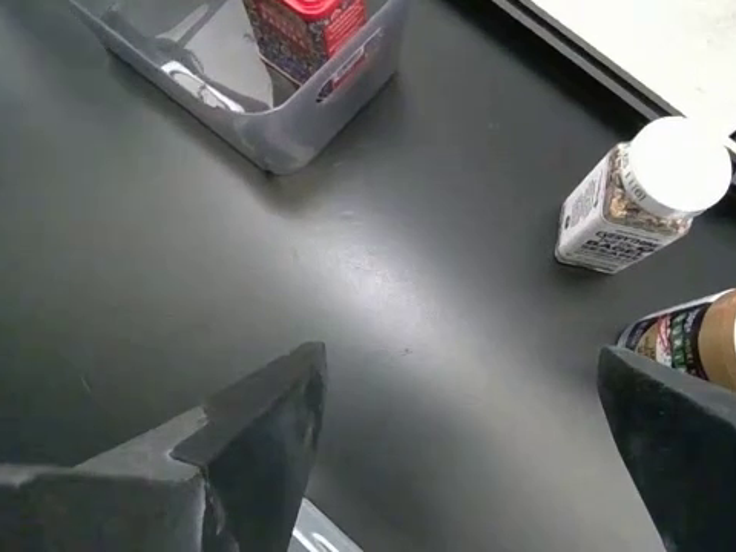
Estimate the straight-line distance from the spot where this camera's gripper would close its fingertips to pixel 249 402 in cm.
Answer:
4.9

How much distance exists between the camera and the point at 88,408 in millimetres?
297

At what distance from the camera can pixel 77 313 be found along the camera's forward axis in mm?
313

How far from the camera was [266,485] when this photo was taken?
0.258ft

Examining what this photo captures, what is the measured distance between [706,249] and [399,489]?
0.243 m

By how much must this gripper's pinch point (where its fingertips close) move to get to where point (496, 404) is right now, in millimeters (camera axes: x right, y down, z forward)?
(53, 54, 173)

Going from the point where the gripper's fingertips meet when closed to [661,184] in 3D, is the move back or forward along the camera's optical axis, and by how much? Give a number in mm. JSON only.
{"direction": "forward", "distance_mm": 94}

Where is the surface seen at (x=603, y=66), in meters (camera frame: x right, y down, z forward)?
(0.159, -0.141, 0.322)

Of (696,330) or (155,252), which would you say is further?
(155,252)

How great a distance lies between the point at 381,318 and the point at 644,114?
0.219 meters

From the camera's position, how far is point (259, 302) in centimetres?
30.7

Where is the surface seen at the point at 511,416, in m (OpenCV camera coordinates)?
(0.083, 0.081, 0.278)

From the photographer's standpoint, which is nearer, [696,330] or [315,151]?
[696,330]

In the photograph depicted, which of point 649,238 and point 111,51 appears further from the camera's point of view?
point 111,51

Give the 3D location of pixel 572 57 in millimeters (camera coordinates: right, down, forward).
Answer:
(137, -146, 320)

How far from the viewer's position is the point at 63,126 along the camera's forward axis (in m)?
0.349

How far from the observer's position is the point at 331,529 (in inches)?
10.46

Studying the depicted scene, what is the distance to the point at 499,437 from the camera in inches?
10.85

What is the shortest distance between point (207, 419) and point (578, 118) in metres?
0.332

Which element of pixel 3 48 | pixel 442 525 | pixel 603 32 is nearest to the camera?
pixel 442 525

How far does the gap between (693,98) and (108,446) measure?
1.448 ft

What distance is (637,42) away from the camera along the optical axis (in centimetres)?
34.6

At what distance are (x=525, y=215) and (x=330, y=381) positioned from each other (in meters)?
0.159

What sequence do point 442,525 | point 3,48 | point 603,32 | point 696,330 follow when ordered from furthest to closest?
point 3,48
point 603,32
point 442,525
point 696,330

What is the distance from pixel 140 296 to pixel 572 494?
277 millimetres

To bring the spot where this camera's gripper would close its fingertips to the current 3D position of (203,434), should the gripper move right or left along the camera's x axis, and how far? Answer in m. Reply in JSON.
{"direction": "left", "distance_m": 0.043}

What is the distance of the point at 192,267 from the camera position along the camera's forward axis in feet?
1.037
